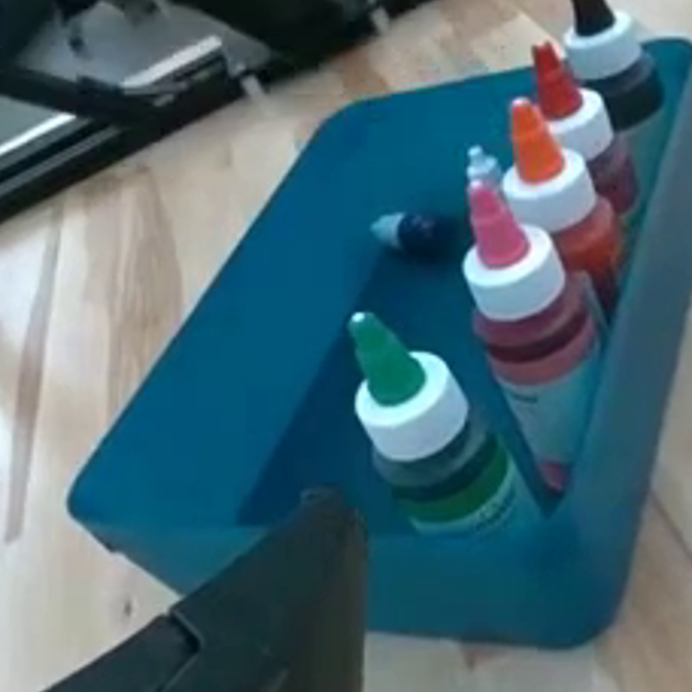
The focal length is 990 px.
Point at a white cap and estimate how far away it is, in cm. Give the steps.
Pixel: (417, 426)
Edge pixels: (371, 435), (455, 382)
Size in the image = sqrt((455 - 371)^2 + (435 - 382)^2) = 99 px
Physical size ≈ 2.6 cm
Distance from the camera = focal length * physical size / size in the image = 990 * 2.6 / 99 = 26.0 cm
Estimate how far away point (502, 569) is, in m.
0.258
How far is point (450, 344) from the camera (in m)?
0.431
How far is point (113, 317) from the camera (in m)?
0.574
